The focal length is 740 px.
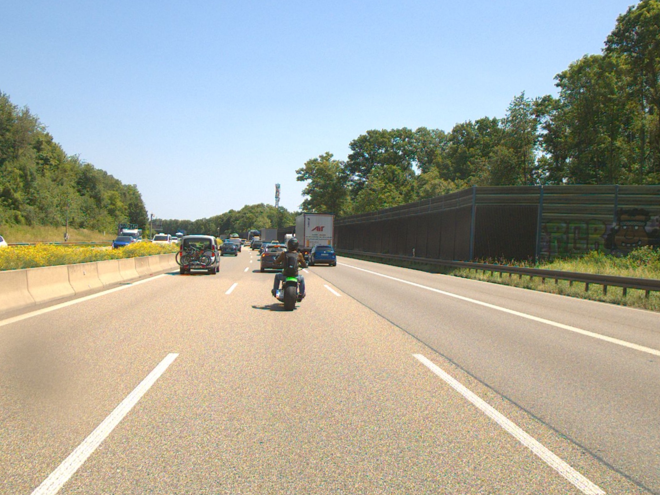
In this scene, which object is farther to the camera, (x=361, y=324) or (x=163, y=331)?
(x=361, y=324)

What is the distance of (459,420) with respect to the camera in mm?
6518

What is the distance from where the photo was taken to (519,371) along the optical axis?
920 cm

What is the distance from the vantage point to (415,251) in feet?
176

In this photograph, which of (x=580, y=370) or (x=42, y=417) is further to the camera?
(x=580, y=370)

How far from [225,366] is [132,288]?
631 inches

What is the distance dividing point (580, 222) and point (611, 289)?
51.9 feet

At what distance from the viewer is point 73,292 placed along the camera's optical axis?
66.8 feet

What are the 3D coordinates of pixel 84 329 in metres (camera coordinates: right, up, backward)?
(-4.29, -1.37, -12.74)

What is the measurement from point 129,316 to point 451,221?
3569 cm

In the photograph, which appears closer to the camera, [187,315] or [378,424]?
[378,424]

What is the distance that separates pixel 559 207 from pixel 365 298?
2216cm

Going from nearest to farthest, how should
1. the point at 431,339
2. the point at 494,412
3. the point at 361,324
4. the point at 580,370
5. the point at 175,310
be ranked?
the point at 494,412 → the point at 580,370 → the point at 431,339 → the point at 361,324 → the point at 175,310

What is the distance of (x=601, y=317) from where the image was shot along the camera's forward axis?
16.7m

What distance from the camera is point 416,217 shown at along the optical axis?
59790 millimetres

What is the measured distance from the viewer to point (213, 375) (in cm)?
840

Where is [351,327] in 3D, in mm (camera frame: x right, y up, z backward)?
(406, -1420, -13783)

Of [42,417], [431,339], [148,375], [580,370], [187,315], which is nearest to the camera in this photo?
[42,417]

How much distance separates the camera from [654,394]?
312 inches

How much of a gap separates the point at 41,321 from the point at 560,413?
10.3 meters

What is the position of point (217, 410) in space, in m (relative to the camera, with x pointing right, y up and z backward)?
(-1.03, -1.42, -6.72)

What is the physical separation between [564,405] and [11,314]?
11695 mm

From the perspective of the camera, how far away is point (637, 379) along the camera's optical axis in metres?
8.87
